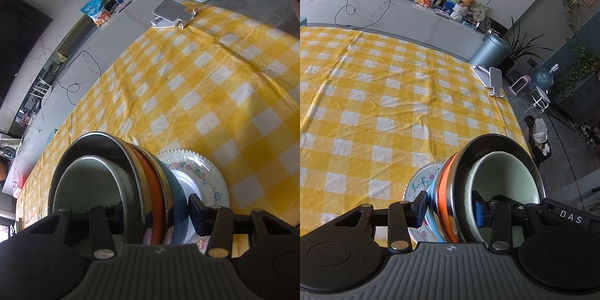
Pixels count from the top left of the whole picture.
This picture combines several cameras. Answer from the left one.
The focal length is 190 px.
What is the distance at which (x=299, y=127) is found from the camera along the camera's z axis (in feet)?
0.534

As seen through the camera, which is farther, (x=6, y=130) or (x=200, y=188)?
(x=6, y=130)

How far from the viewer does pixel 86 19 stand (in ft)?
4.345

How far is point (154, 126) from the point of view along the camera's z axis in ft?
1.024

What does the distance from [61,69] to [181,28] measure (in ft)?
4.905

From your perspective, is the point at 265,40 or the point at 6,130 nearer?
the point at 265,40

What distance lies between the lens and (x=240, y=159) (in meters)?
0.199

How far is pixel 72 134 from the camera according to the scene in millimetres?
525

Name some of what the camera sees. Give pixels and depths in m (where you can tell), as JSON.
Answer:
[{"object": "beaded glass plate", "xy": [217, 179]}, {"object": "smaller white plate", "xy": [191, 181], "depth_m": 0.212}]

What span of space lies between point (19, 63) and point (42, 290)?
1.828m

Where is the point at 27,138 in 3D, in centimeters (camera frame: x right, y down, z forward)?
(-122.4, -11.5, 166.8)

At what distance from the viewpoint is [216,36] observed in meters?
0.293

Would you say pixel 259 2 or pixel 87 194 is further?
pixel 259 2

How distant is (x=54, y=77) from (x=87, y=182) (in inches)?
69.32

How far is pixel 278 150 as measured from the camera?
0.173 meters

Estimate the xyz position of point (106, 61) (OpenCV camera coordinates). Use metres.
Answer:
(-0.352, -0.698, 1.416)

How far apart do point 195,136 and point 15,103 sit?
2.012 meters

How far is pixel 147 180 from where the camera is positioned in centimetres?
10.8
